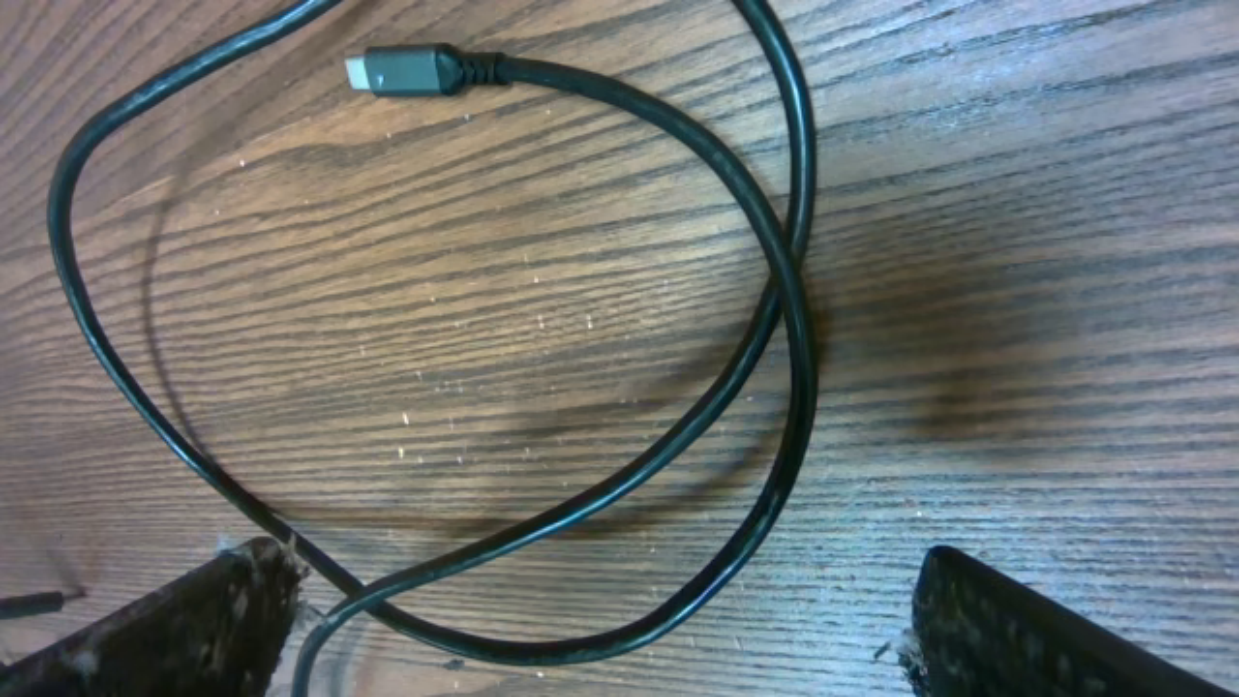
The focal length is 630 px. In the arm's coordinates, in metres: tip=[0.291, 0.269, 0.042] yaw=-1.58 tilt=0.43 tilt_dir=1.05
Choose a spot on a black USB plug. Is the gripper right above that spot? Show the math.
Black USB plug: pixel (397, 70)
Spot straight below the gripper: (699, 454)
Error right in the image ≈ -0.072 m
Error up in the image ≈ 0.084 m
Image right, in the arm's axes = (cos(yaw), sin(yaw)) = (cos(-1.58), sin(-1.58)) = (-0.009, -1.000)
Image up, in the arm's axes = (-sin(yaw), cos(yaw)) = (1.000, -0.009)
Move = error right · image right + error up · image up = -0.072 · (-0.009, -1.000) + 0.084 · (1.000, -0.009) = (0.085, 0.071) m
Target = tip + move = (0.291, 0.269) + (0.085, 0.071) = (0.376, 0.340) m
Length of the move = √(0.085² + 0.071²) = 0.111 m
Lined up (within 0.02 m)? 0.111 ≥ 0.02, so no
